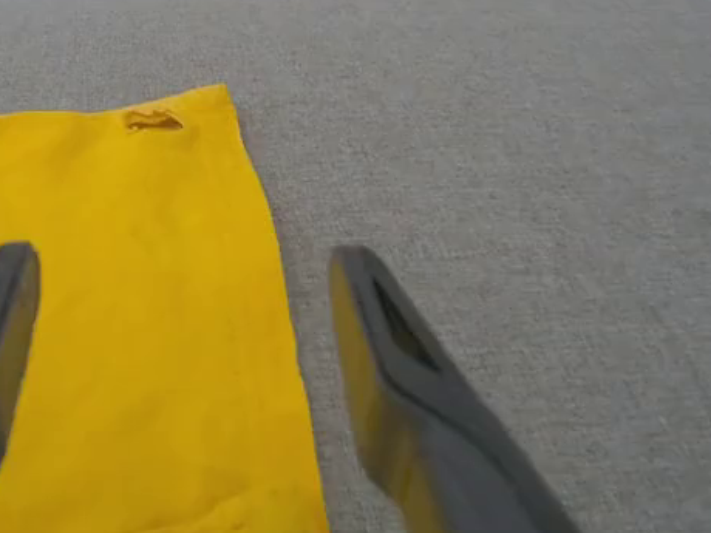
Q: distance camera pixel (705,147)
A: 12.3 inches.
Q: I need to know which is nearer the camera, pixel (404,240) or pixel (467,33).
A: I'd say pixel (404,240).
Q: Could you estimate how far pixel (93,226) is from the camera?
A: Looks like 9.1 inches.
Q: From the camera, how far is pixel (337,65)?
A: Its depth is about 12.9 inches.
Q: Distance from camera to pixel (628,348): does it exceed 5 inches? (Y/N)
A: Y.
